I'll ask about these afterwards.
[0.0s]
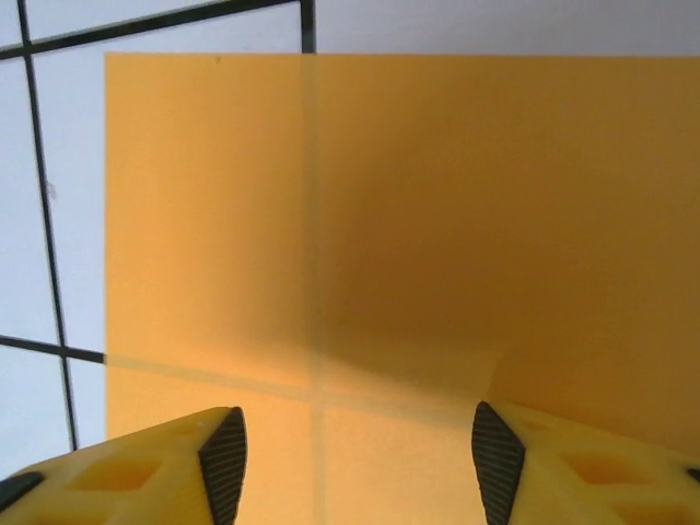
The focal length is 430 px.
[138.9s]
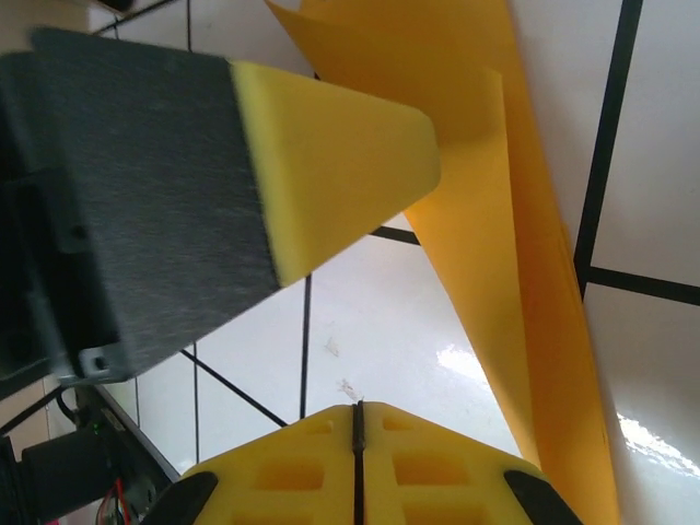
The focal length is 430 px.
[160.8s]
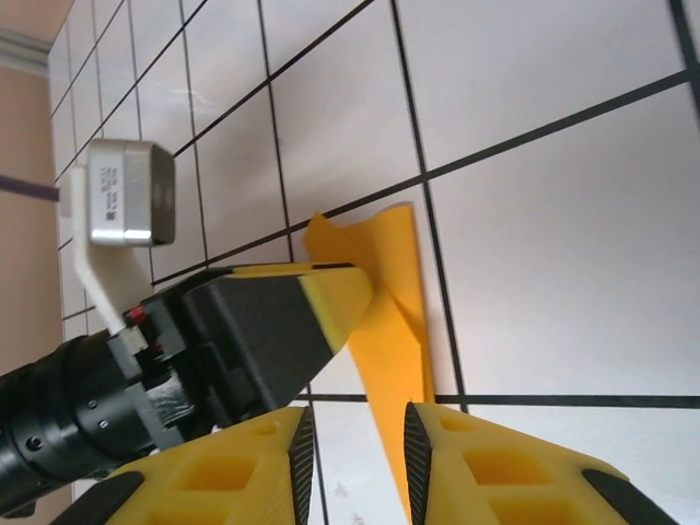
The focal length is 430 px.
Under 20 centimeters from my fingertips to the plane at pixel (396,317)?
yes
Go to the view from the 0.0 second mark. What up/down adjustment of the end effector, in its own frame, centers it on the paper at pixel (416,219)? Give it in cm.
up: 3.8 centimeters
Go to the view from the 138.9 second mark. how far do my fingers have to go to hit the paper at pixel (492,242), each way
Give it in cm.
right: 3.6 centimeters, then up: 2.6 centimeters, then forward: 3.9 centimeters
